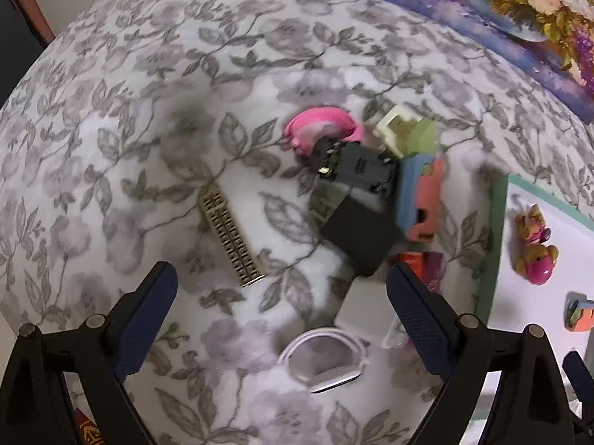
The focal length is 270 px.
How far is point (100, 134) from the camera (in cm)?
26.2
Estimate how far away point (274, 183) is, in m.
0.235
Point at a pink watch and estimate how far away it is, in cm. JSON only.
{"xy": [314, 123], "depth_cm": 25.5}
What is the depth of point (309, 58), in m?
0.289
